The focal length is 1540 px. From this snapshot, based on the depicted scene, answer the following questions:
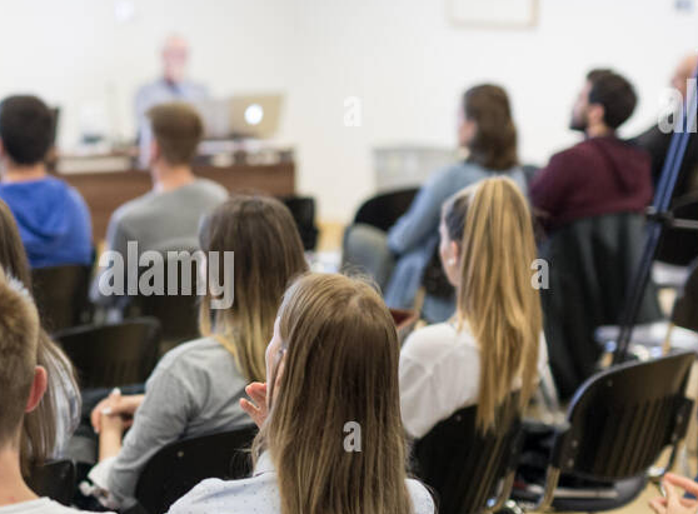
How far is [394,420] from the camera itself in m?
2.10

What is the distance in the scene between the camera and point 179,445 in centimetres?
286

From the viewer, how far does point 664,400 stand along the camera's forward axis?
12.0 feet

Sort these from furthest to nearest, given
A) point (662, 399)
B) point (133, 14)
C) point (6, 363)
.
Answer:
point (133, 14)
point (662, 399)
point (6, 363)

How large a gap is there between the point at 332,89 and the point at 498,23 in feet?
4.80

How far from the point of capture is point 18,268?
3017 mm

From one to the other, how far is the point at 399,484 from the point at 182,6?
8.55 m

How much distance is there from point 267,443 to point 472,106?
336 cm

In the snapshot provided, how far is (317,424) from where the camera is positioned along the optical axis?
204 cm

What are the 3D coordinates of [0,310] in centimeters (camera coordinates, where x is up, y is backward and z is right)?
(-6, -174, -40)

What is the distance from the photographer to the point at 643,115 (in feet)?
29.9

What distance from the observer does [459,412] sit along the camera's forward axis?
10.8 ft

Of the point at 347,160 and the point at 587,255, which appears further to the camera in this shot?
the point at 347,160

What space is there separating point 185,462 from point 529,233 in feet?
3.34

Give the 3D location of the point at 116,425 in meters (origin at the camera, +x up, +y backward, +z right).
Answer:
(-0.36, -3.27, -0.50)

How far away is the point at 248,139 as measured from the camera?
9.38m

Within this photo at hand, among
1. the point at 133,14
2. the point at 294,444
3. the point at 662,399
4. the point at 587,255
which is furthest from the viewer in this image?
the point at 133,14

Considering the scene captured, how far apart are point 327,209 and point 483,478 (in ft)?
25.0

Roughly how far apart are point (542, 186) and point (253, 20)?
5.57 metres

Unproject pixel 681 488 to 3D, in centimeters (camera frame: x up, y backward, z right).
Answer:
(-43, -290, 61)

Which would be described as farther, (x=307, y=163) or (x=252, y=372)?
(x=307, y=163)

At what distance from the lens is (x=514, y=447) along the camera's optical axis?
3403 mm

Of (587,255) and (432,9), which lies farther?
(432,9)
